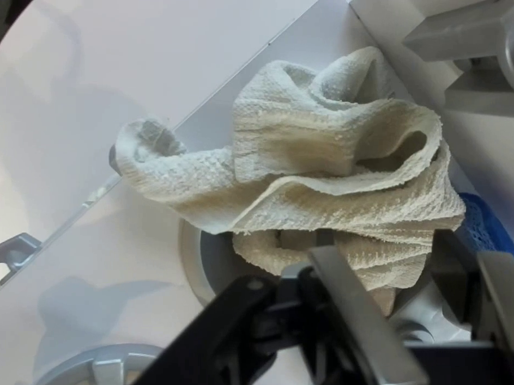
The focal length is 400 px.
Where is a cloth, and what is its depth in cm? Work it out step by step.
Pixel: (334, 162)
Opposite edges: (208, 231), (440, 131)
Size in pixels = √((440 − 208)² + (231 − 131)²) = 253 px
True size ≈ 14.1 cm
Depth = focal length × true size ÷ size in pixels = 400 × 14.1 ÷ 253 = 22.3 cm
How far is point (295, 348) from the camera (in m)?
0.304
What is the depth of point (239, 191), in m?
0.231
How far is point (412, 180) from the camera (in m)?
0.220
